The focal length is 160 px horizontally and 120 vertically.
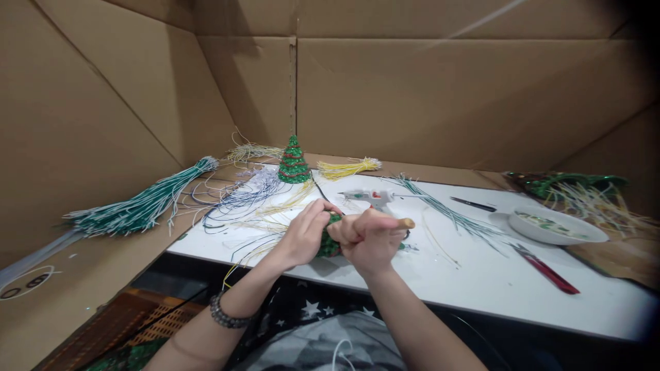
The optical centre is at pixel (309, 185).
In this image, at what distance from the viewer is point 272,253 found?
0.709ft

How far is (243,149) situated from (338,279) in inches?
25.60

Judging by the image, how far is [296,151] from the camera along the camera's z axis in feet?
1.43

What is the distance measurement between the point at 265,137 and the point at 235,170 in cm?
26.9

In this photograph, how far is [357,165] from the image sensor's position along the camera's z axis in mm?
553

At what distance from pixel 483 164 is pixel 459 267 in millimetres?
627

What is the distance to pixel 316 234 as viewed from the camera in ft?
0.66

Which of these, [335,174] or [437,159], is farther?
[437,159]

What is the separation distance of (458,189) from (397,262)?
414 millimetres

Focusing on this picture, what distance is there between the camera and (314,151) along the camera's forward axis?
68.9 cm

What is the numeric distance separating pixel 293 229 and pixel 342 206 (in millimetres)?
199

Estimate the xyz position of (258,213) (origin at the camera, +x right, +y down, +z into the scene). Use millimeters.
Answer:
(-113, 81, 362)

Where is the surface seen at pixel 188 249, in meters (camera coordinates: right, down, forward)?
(-0.204, 0.143, 0.275)

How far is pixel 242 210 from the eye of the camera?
1.196ft

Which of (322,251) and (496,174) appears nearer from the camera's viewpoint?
(322,251)

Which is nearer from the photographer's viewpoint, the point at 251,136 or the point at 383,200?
the point at 383,200

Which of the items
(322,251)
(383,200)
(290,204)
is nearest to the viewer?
(322,251)

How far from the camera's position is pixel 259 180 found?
1.571 feet

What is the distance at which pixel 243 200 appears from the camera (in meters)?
0.39

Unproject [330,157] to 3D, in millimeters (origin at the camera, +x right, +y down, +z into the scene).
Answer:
(86, -154, 681)

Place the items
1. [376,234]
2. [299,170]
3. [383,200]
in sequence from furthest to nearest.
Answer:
[299,170]
[383,200]
[376,234]

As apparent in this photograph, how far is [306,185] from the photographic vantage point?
1.571 ft

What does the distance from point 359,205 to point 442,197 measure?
0.26m
